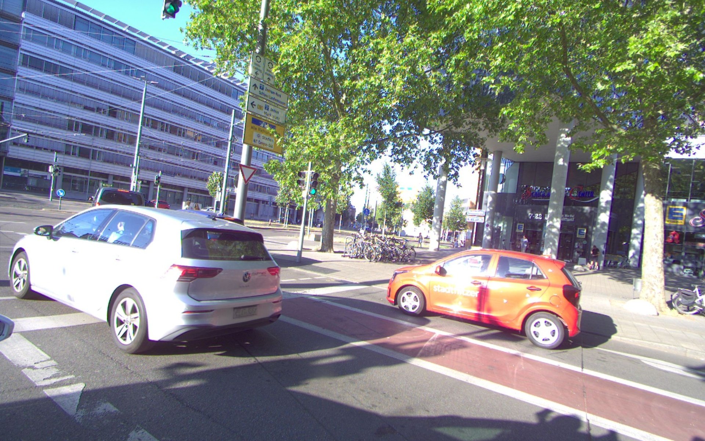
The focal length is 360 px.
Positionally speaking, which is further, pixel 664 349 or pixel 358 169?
pixel 358 169

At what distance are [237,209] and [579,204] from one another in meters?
60.5

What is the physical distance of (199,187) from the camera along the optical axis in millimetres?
66082

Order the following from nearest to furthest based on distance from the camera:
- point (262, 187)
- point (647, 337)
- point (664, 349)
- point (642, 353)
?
1. point (642, 353)
2. point (664, 349)
3. point (647, 337)
4. point (262, 187)

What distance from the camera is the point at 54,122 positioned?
159 ft

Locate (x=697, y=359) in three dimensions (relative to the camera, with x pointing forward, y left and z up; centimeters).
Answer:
(668, -634, -229)

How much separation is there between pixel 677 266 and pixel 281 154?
114 ft

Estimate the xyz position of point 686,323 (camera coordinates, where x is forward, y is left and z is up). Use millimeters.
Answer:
(9536, -8746, -2369)

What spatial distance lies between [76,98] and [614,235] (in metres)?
67.0

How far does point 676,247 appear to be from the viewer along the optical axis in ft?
116

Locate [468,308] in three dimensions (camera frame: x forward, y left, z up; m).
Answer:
(6.65, -2.10, -1.37)

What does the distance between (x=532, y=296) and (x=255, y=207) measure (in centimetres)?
7754

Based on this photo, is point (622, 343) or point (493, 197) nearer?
point (622, 343)

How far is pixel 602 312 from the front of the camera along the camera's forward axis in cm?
979

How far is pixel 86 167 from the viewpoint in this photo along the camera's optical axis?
51.7 meters

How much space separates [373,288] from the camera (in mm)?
10077

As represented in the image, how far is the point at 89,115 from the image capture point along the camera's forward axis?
51.3m

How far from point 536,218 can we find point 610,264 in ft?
22.5

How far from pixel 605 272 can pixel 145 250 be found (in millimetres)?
30342

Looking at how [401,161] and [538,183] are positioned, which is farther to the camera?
[538,183]

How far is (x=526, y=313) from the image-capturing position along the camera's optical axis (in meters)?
6.16

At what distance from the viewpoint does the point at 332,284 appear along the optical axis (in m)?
9.85

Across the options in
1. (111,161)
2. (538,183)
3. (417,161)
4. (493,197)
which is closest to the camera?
(417,161)
